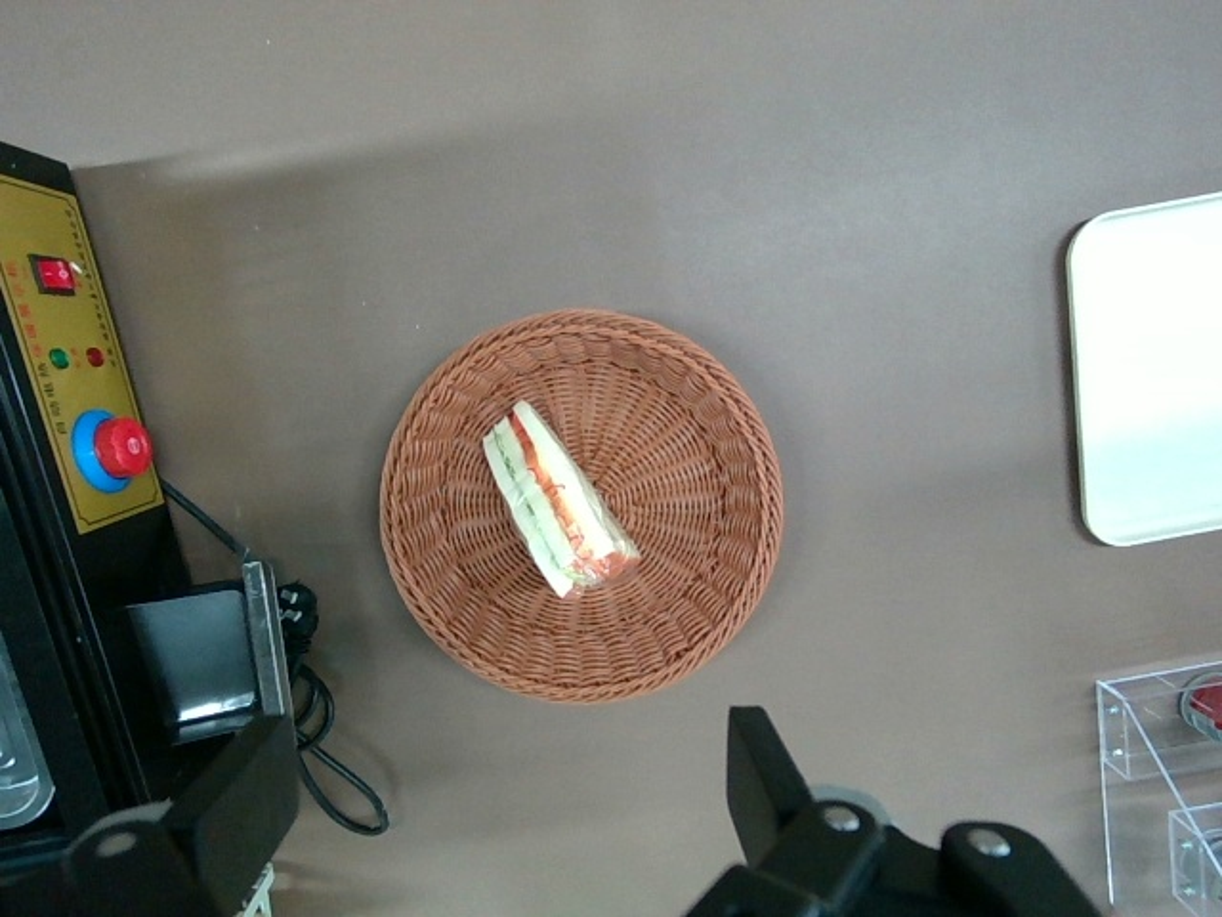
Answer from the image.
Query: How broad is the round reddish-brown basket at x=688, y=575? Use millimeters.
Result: I'd say 292 mm.
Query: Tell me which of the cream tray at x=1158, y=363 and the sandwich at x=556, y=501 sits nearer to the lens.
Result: Pretty sure it's the sandwich.
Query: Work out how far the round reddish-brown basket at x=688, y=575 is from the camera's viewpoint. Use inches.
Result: It's about 23.2 in away.
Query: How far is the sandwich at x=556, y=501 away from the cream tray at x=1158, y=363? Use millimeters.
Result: That's roughly 486 mm.
